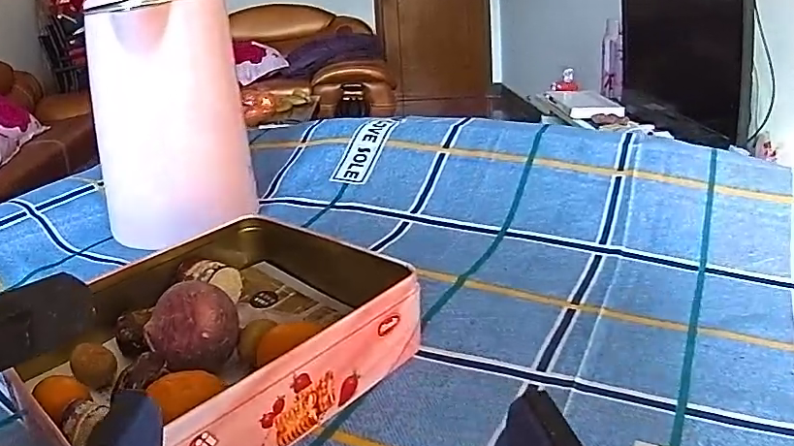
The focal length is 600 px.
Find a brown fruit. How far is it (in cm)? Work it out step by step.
Pixel: (277, 334)
Endpoints: (255, 354), (308, 323)
Size in the image = √((308 − 255)² + (354 − 323)²) = 61 px
Actual size ≈ 3.1 cm
Distance = focal length × actual size / size in the image = 600 × 3.1 / 61 = 30.5 cm
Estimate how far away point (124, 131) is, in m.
0.46
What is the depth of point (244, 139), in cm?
51.3
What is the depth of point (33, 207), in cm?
51.9
